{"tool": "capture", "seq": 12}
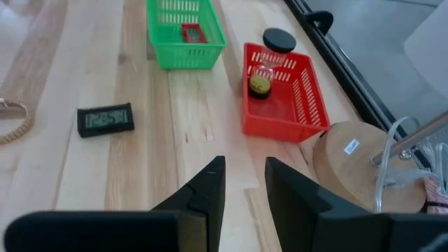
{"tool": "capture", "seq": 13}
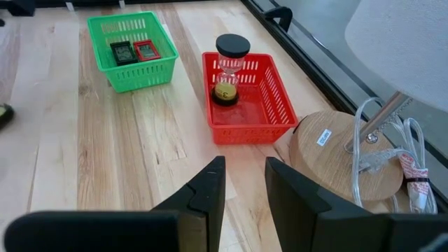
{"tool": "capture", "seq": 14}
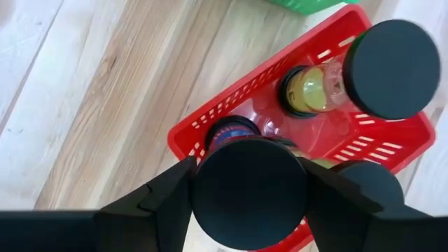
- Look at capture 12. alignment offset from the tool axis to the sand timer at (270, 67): right by 0.057 m; up by 0.021 m
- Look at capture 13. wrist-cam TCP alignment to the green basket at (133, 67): left by 0.140 m; up by 0.023 m
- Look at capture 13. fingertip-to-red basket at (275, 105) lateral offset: right by 0.065 m
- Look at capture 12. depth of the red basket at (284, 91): 0.396 m
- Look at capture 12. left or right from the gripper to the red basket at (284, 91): right
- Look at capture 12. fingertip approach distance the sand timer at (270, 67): 0.253 m
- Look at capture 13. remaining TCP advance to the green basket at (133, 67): 0.234 m
